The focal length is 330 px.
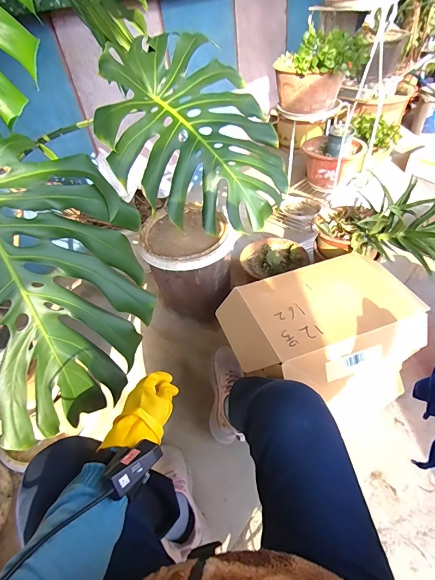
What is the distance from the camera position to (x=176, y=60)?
70.7cm

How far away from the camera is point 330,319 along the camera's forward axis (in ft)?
2.397

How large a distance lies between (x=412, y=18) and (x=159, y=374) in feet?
8.430

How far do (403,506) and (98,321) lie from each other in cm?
78.8

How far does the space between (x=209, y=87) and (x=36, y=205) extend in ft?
1.493

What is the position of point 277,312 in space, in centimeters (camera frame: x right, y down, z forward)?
(13.7, 5.2, 75.6)

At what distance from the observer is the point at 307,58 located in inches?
40.45

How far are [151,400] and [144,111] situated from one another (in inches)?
21.88

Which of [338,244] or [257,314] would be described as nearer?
[257,314]

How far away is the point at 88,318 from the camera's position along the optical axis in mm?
592

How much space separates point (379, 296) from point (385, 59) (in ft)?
3.619

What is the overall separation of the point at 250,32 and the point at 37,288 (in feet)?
6.011

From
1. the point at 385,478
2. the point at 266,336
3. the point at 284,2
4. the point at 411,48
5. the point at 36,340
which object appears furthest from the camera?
the point at 411,48

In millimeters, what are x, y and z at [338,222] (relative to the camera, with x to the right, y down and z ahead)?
(375, -209, 1026)

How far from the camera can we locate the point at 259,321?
0.738m

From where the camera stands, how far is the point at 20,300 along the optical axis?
21.44 inches

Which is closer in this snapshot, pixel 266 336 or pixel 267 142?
pixel 266 336

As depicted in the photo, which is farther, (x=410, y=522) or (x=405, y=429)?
(x=405, y=429)

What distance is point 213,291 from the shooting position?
1128 mm

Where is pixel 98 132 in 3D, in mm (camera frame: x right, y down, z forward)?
(-224, -295, 621)

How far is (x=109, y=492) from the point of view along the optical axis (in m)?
0.370

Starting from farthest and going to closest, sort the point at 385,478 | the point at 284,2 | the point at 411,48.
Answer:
the point at 411,48, the point at 284,2, the point at 385,478

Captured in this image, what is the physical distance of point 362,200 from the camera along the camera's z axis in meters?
1.035
